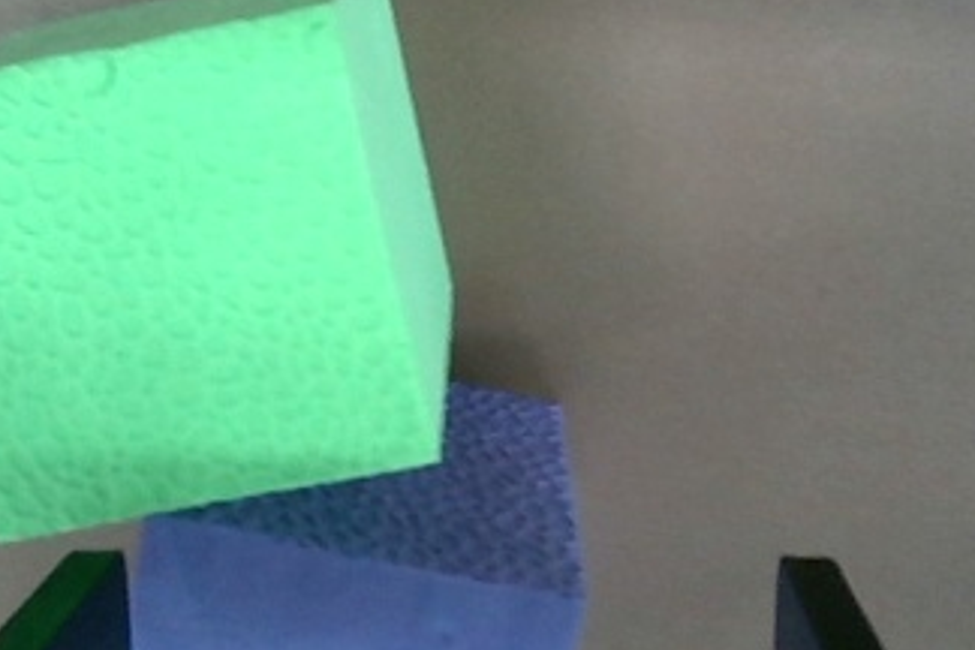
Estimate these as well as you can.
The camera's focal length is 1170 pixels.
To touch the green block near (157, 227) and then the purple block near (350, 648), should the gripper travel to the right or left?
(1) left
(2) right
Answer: (2) right
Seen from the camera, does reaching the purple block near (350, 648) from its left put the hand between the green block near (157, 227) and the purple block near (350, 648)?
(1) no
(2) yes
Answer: (2) yes
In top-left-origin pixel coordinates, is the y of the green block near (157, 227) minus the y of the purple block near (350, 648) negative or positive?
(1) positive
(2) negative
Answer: (2) negative
